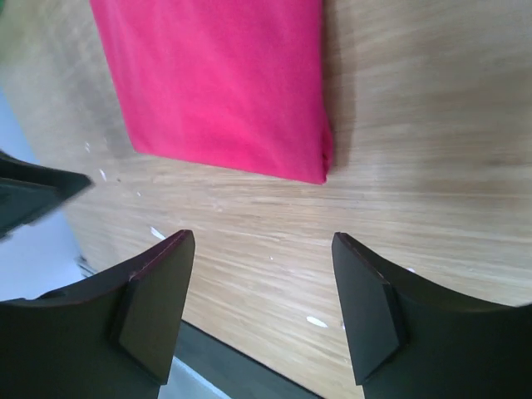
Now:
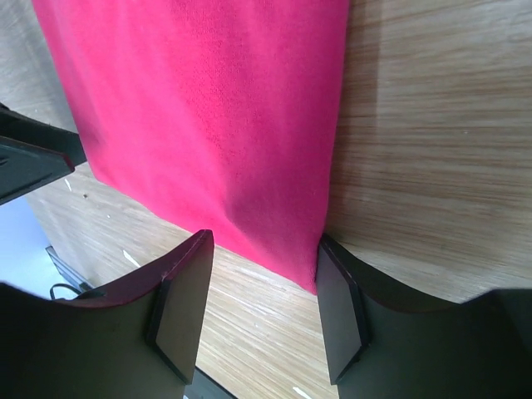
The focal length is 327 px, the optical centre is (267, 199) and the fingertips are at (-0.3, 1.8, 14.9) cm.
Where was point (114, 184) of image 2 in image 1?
[149, 149]
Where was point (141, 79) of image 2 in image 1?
[176, 31]
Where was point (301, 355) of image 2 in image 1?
[312, 274]
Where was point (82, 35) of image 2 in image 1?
[130, 9]
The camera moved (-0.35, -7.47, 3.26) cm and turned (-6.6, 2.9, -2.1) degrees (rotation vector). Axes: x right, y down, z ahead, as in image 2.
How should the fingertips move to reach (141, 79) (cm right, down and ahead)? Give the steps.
Match in image 1: (176, 31)
Lens distortion: small
Corrected for the turn = (176, 31) rotated by (6.6, -2.9, 2.1) degrees = (158, -27)
Shift in y = -27 − 79 = -106 px
Pixels from centre = -27 − 199 = -226 px
Depth = (focal length × move down − pixels from centre × move ahead) / shift = (327 × (-7.47) − (-226) × 3.26) / (-106) = (-2442.69 − (-736.76)) / (-106) = -1705.93 / (-106) = 16.1 cm
Right of the camera = (x − centre x) × depth / focal length = (141 − 267) × 16.1 / 327 = -6.2 cm
Down from the camera = (y − centre y) × depth / focal length = (79 − 199) × 16.1 / 327 = -5.9 cm
From the fingertips = (right, down, depth) − fingertips = (-6.2, -5.9, 16.1) − (-0.3, 1.8, 14.9) = (-5.9, -7.7, 1.2) cm
Between the fingers? no
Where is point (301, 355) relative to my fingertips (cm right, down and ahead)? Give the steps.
Match in image 1: (312, 274)
Lens distortion: small
Corrected for the turn = (312, 274) rotated by (6.6, -2.9, 2.1) degrees = (292, 236)
Shift in y = 236 − 355 = -119 px
Pixels from centre = 236 − 199 = 37 px
Depth = (focal length × move down − pixels from centre × move ahead) / shift = (327 × (-7.47) − 37 × 3.26) / (-119) = (-2442.69 − 120.62) / (-119) = -2563.31 / (-119) = 21.5 cm
Right of the camera ≈ 2.3 cm
Down from the camera ≈ 10.4 cm
From the fingertips = (right, down, depth) − fingertips = (2.3, 10.4, 21.5) − (-0.3, 1.8, 14.9) = (2.6, 8.6, 6.6) cm
Between the fingers? no
